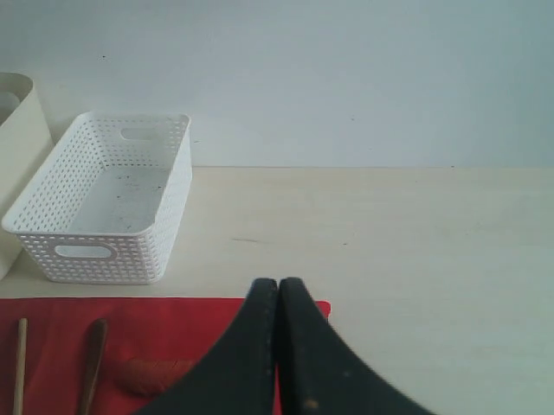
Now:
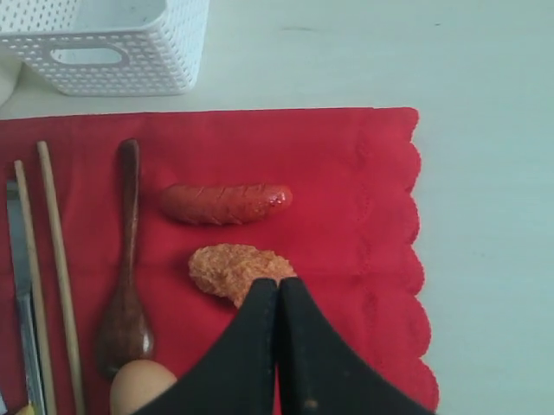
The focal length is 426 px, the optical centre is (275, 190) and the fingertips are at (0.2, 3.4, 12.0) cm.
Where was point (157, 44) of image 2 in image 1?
[141, 246]
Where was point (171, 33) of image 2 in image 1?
[153, 238]
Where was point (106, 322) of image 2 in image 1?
out of view
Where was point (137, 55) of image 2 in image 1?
[123, 253]
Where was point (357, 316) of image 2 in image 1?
out of view
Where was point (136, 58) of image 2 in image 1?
[122, 255]
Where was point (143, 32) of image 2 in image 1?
[134, 237]
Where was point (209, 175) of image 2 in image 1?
[165, 351]
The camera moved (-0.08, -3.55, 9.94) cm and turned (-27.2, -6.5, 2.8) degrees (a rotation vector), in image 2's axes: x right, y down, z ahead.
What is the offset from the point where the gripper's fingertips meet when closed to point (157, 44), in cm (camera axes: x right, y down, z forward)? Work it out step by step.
Match in image 1: (141, 246)
Lens distortion: small
With the camera's turn undone = (141, 246) rotated by (27.2, 6.5, -2.8) degrees = (186, 44)
Shift in x = 186 − 157 = 29 px
Pixels from centre = 186 − 275 = -89 px
Depth = (focal length × move right − pixels from centre × move ahead) / shift = (426 × (-0.08) − (-89) × 9.94) / 29 = (-34.08 − (-884.66)) / 29 = 850.58 / 29 = 29.3 cm
Right of the camera = (x − centre x) × depth / focal length = (157 − 275) × 29.3 / 426 = -8.1 cm
Down from the camera = (y − centre y) × depth / focal length = (44 − 190) × 29.3 / 426 = -10.0 cm
Offset = (right, down, depth) − fingertips = (-8.1, -10.0, 29.3) − (0.2, 3.4, 12.0) = (-8.3, -13.4, 17.3) cm
Would closing now pinch that exact spot? no
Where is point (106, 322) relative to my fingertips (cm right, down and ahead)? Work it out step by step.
Match in image 1: out of view, so can't triangulate
Depth ≈ 29.0 cm
Right of the camera = (x − centre x) × depth / focal length = (106 − 275) × 29.0 / 426 = -11.5 cm
Down from the camera = (y − centre y) × depth / focal length = (322 − 190) × 29.0 / 426 = 9.0 cm
Offset = (right, down, depth) − fingertips = (-11.5, 9.0, 29.0) − (0.2, 3.4, 12.0) = (-11.7, 5.6, 17.0) cm
Would closing now pinch that exact spot? no
